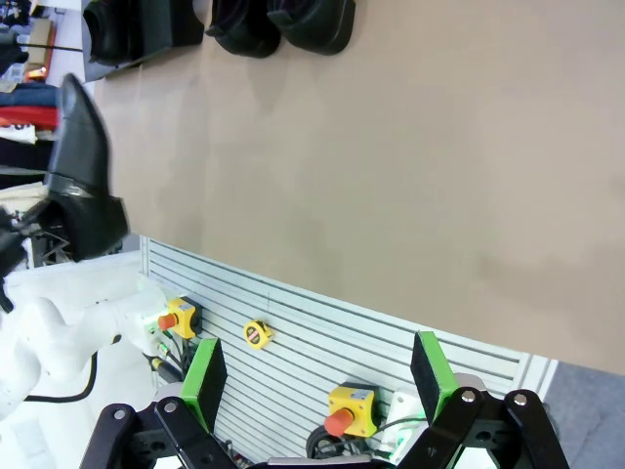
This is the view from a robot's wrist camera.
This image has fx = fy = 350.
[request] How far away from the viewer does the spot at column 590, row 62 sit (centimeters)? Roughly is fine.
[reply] 24 centimeters
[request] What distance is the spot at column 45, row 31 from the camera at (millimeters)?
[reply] 3828 millimeters
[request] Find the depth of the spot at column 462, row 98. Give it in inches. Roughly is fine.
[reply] 13 inches
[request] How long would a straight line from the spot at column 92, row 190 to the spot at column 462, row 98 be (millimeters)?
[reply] 471 millimeters
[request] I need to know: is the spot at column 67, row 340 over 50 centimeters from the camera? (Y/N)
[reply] Y
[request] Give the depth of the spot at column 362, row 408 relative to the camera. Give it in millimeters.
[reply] 540 millimeters
